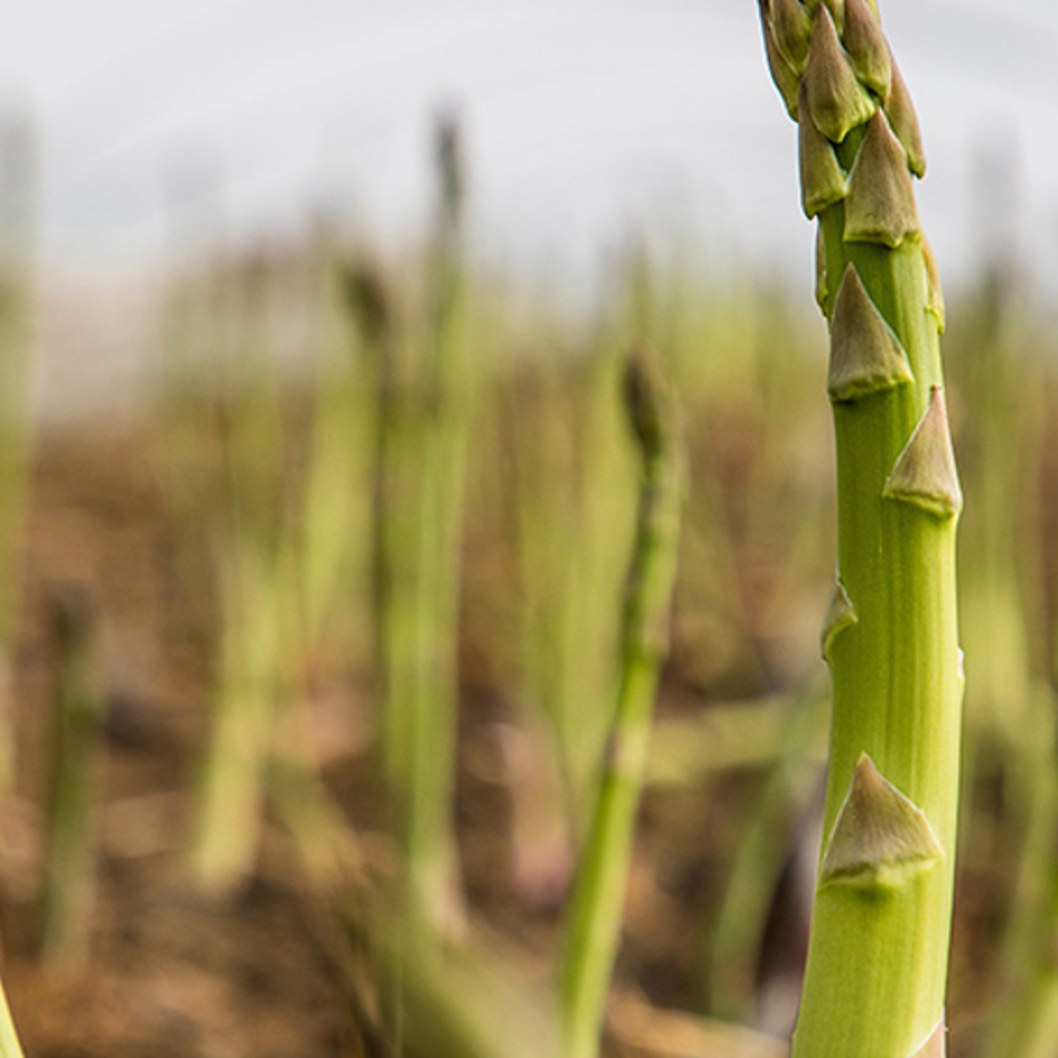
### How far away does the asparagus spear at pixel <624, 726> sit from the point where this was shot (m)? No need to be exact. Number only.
0.48

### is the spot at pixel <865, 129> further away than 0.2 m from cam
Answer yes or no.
yes

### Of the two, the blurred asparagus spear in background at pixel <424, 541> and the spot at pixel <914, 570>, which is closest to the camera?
spot at pixel <914, 570>

